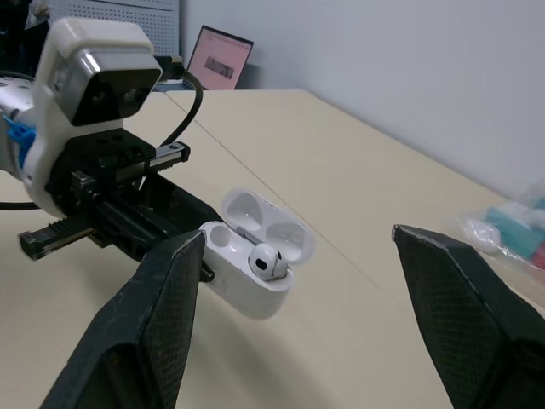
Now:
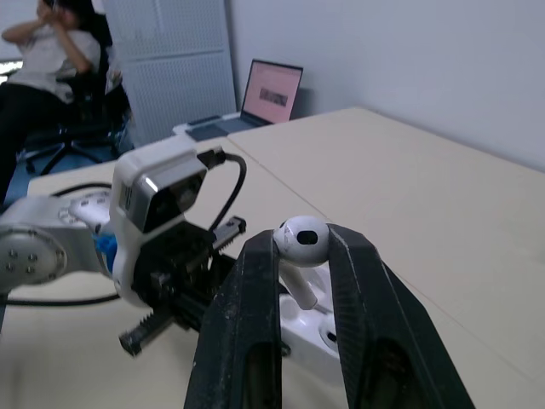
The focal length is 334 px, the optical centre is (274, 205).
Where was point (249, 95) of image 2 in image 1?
[194, 61]
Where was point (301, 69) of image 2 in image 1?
[251, 43]
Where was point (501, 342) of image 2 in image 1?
[404, 299]
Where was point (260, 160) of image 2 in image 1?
[198, 120]
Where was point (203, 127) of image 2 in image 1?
hidden
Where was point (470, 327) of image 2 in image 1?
[380, 285]
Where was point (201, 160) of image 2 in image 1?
moved
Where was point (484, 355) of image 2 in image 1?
[390, 309]
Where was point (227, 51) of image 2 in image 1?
[176, 12]
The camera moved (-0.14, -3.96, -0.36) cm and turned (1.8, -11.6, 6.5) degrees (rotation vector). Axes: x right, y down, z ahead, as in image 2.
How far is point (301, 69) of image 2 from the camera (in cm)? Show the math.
Same point in image 1: (251, 43)
Lens distortion: small
Corrected for the turn = (251, 43) rotated by (-1.8, 11.6, -6.5) degrees = (301, 55)
Parallax in y = 55 - 69 = -14 px
Pixels from centre = 55 - 205 = -150 px
Depth = (focal length * move down - pixels from centre * move ahead) / parallax = (334 * (-3.96) - (-150) * (-0.36)) / (-14) = (-1322.64 - 54) / (-14) = -1376.64 / (-14) = 98.3 cm
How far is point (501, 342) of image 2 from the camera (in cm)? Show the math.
Same point in image 1: (404, 299)
Lens distortion: small
Corrected for the turn = (404, 299) rotated by (-1.8, 11.6, -6.5) degrees = (504, 300)
Parallax in y = 300 - 342 = -42 px
Pixels from centre = 300 - 205 = 95 px
Depth = (focal length * move down - pixels from centre * move ahead) / parallax = (334 * (-3.96) - 95 * (-0.36)) / (-42) = (-1322.64 - (-34.2)) / (-42) = -1288.44 / (-42) = 30.7 cm
